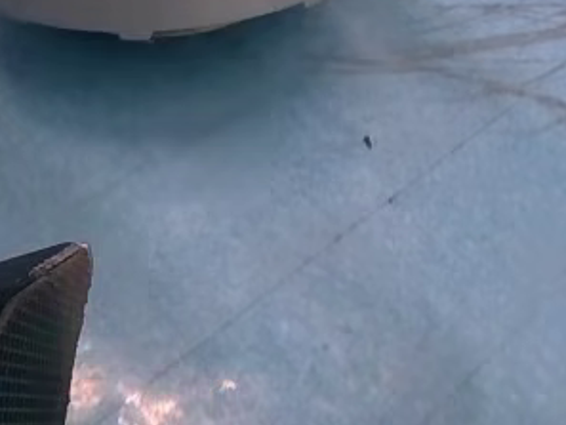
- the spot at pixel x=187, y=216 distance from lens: 154 millimetres
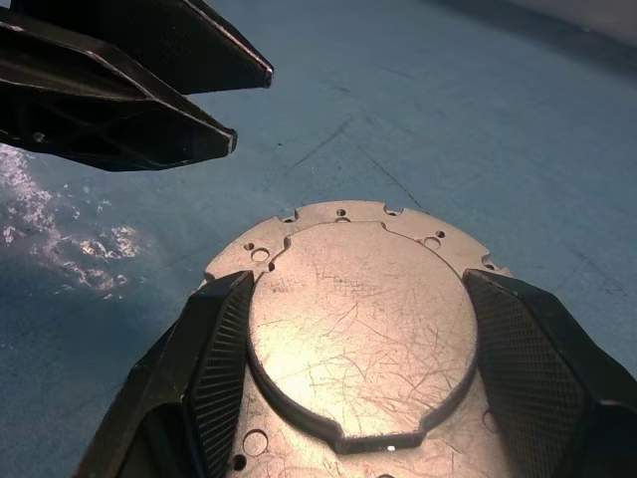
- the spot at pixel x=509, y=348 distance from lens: 83 millimetres
